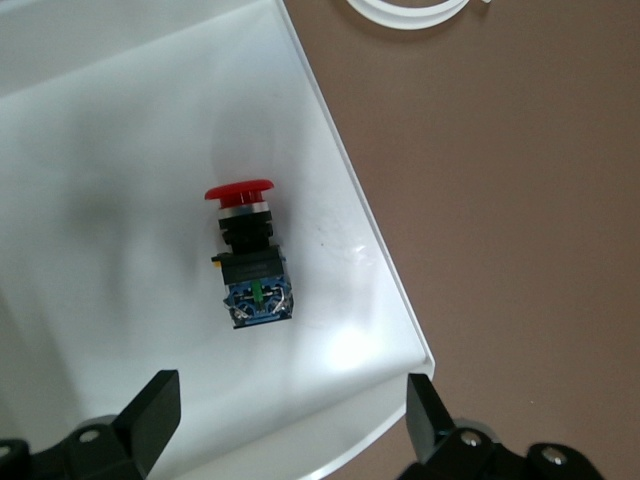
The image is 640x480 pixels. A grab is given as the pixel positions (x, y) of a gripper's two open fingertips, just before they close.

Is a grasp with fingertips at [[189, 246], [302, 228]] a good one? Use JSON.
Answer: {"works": true}

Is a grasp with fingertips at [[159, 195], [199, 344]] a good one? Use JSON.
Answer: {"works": false, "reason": "misses"}

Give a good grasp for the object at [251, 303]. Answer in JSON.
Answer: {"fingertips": [[200, 263], [299, 244]]}

